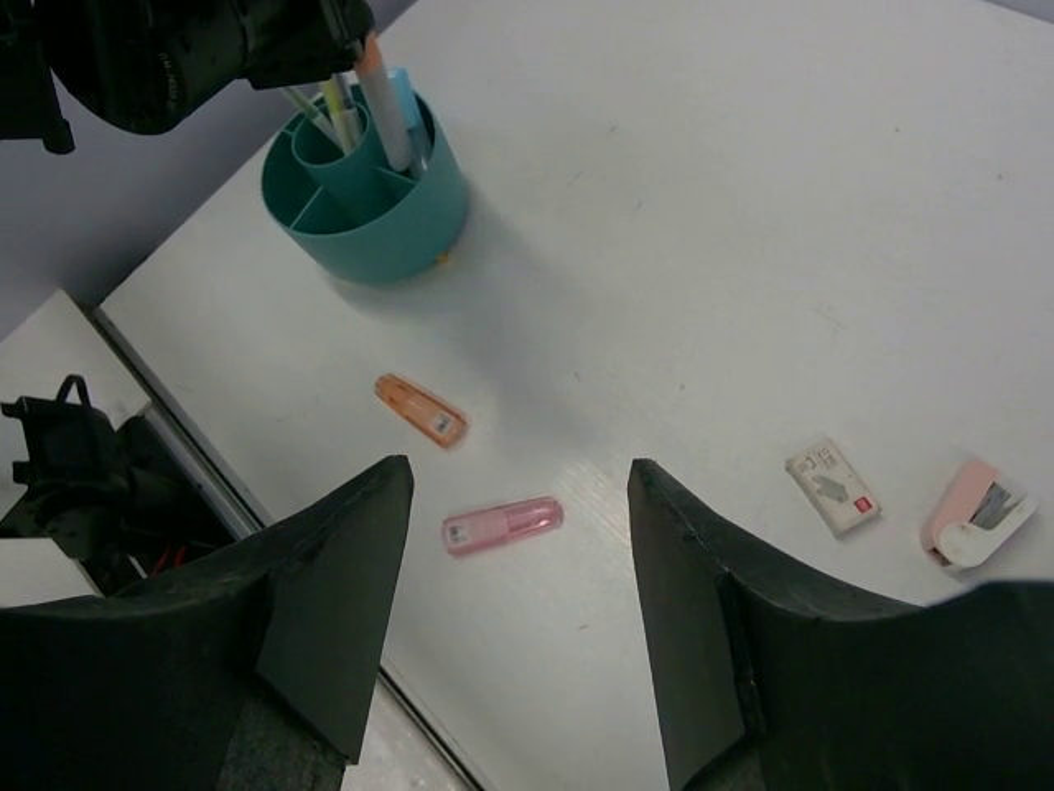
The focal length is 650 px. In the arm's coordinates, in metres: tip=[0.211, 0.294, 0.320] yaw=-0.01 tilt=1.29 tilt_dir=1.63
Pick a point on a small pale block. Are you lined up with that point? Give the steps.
Small pale block: pixel (832, 485)
Spot straight below the gripper: (650, 602)
Error right in the picture ≈ 0.119 m
Error up in the picture ≈ 0.066 m
Picture right, in the arm's axes = (cos(yaw), sin(yaw)) = (cos(-0.01), sin(-0.01)) = (1.000, -0.010)
Picture up, in the arm's axes = (-sin(yaw), cos(yaw)) = (0.010, 1.000)
Move = error right × picture right + error up × picture up = 0.119 × (1.000, -0.010) + 0.066 × (0.010, 1.000) = (0.120, 0.065) m
Target = tip + move = (0.211, 0.294) + (0.120, 0.065) = (0.331, 0.359) m
Distance to move = √(0.120² + 0.065²) = 0.136 m
Lined up (within 0.02 m)? 0.136 ≥ 0.02, so no
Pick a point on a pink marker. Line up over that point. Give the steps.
Pink marker: pixel (503, 524)
Spot straight below the gripper: (650, 602)
Error right in the picture ≈ -0.097 m
Error up in the picture ≈ 0.053 m
Picture right, in the arm's axes = (cos(yaw), sin(yaw)) = (cos(-0.01), sin(-0.01)) = (1.000, -0.010)
Picture up, in the arm's axes = (-sin(yaw), cos(yaw)) = (0.010, 1.000)
Move = error right × picture right + error up × picture up = -0.097 × (1.000, -0.010) + 0.053 × (0.010, 1.000) = (-0.096, 0.054) m
Target = tip + move = (0.211, 0.294) + (-0.096, 0.054) = (0.115, 0.348) m
Distance to move = √((-0.096)² + 0.054²) = 0.110 m
Lined up before the move (within 0.02 m)? 0.110 ≥ 0.02, so no
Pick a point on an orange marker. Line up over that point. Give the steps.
Orange marker: pixel (420, 414)
Spot straight below the gripper: (650, 602)
Error right in the picture ≈ -0.162 m
Error up in the picture ≈ 0.138 m
Picture right, in the arm's axes = (cos(yaw), sin(yaw)) = (cos(-0.01), sin(-0.01)) = (1.000, -0.010)
Picture up, in the arm's axes = (-sin(yaw), cos(yaw)) = (0.010, 1.000)
Move = error right × picture right + error up × picture up = -0.162 × (1.000, -0.010) + 0.138 × (0.010, 1.000) = (-0.161, 0.140) m
Target = tip + move = (0.211, 0.294) + (-0.161, 0.140) = (0.050, 0.434) m
Distance to move = √((-0.161)² + 0.140²) = 0.213 m
Lined up before the move (within 0.02 m)? 0.213 ≥ 0.02, so no
